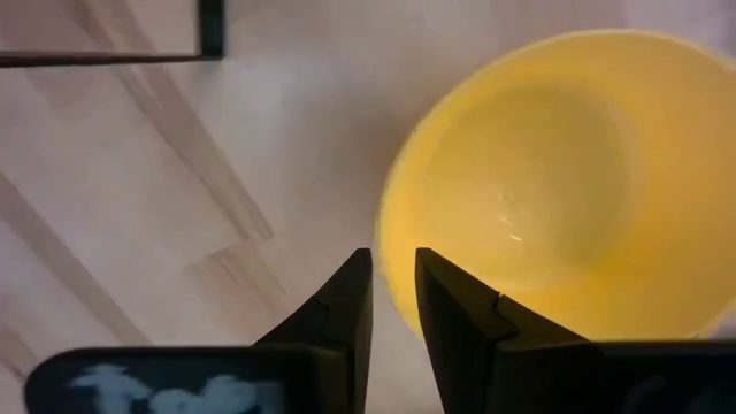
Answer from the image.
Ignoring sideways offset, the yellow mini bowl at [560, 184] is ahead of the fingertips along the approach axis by 57 mm.
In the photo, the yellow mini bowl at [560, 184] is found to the right of the gripper.
